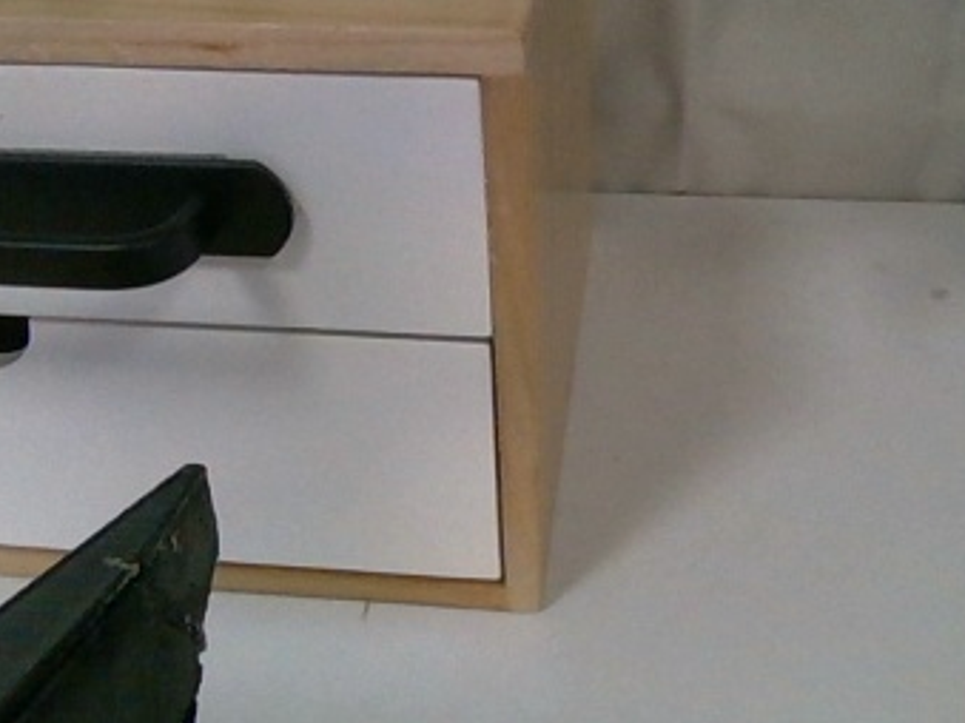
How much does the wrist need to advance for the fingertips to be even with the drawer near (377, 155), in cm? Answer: 18.9
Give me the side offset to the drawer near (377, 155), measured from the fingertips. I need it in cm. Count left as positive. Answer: 5.7
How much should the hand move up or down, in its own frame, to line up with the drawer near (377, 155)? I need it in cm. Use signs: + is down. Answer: 5.8
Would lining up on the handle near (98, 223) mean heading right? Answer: Nope.
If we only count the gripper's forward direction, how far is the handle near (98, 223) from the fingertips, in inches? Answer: 6.8
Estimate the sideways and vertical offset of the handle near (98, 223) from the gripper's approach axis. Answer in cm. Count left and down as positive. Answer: (12.7, 7.0)
